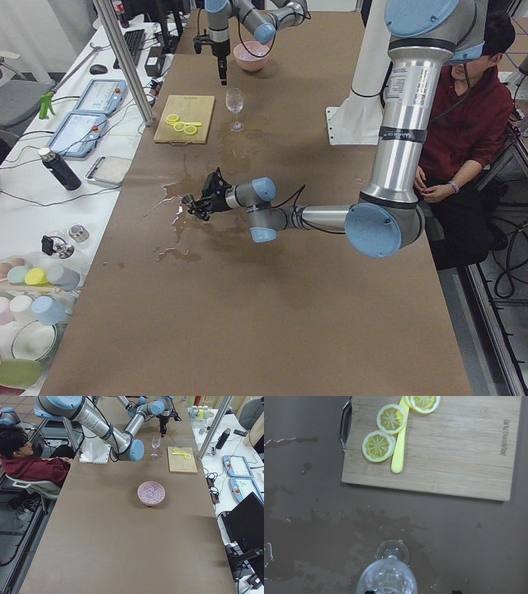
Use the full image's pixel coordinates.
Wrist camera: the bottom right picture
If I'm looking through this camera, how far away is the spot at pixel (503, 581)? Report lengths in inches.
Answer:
Roughly 14.9 inches from the viewpoint.
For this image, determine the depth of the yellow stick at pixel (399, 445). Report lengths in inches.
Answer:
I'd estimate 14.4 inches.
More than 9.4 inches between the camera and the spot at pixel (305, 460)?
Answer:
Yes.
